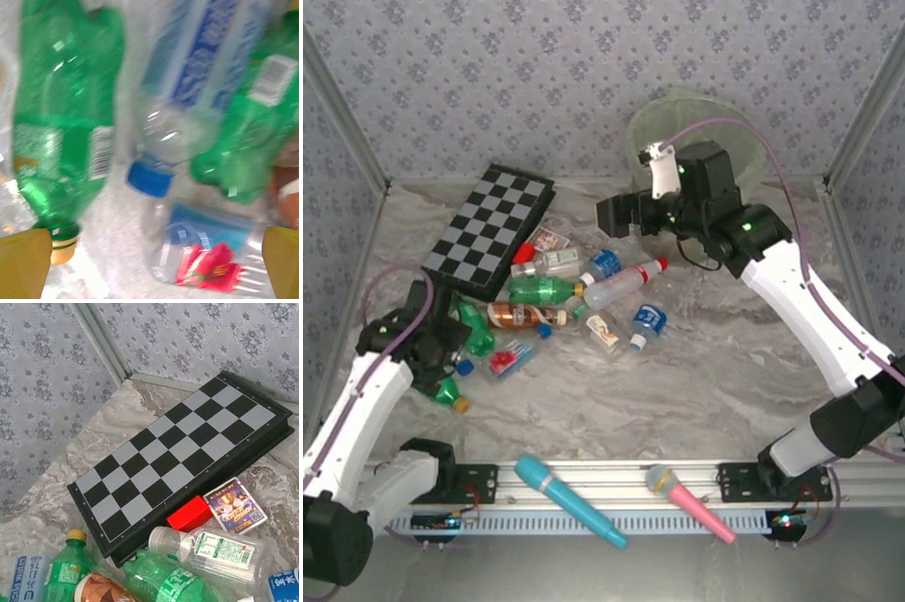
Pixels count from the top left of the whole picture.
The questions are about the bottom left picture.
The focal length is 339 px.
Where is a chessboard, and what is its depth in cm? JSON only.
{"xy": [176, 461], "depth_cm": 54.0}
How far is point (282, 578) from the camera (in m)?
0.369
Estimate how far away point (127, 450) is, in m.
0.596
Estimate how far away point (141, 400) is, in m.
0.732
